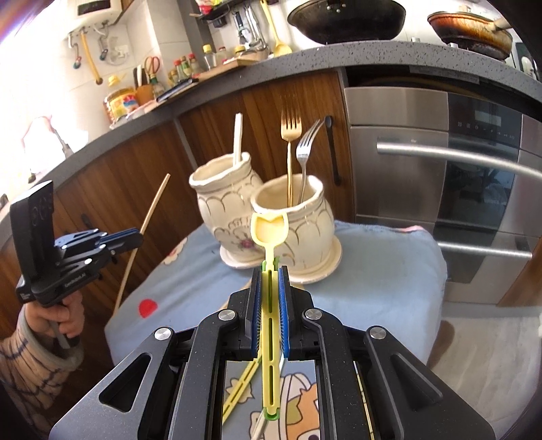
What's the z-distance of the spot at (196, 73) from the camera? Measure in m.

About 0.722 m.

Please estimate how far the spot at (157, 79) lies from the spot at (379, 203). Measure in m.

About 1.059 m.

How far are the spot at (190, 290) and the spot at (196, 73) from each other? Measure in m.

About 0.919 m.

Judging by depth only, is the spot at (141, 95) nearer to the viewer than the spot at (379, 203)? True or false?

False.

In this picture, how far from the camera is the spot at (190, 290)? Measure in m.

About 0.297 m.

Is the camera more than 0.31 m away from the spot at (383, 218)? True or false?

True.

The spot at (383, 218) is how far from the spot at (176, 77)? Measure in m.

About 1.003 m.

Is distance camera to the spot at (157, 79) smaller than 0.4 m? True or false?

False.

